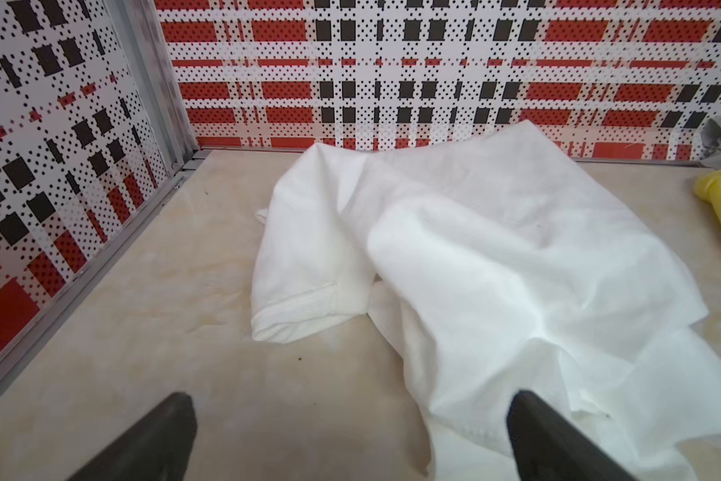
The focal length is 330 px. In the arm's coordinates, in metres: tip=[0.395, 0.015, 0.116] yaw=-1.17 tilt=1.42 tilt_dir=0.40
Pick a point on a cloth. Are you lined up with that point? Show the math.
Cloth: at (482, 259)
Spot straight below the gripper: below the image
Error right in the image ≈ 0.074 m
Error up in the image ≈ 0.084 m
Image right, in the arm's axes = (cos(yaw), sin(yaw)) = (cos(-1.17), sin(-1.17)) = (0.390, -0.921)
Image up, in the arm's axes = (-sin(yaw), cos(yaw)) = (0.921, 0.390)
Move = error right × image right + error up × image up = 0.074 × (0.390, -0.921) + 0.084 × (0.921, 0.390) = (0.106, -0.035) m
New position = tip + move = (0.395, 0.015) + (0.106, -0.035) = (0.501, -0.020) m
Length of the move = √(0.106² + (-0.035)²) = 0.112 m
Lined up (within 0.02 m)? 0.112 ≥ 0.02, so no
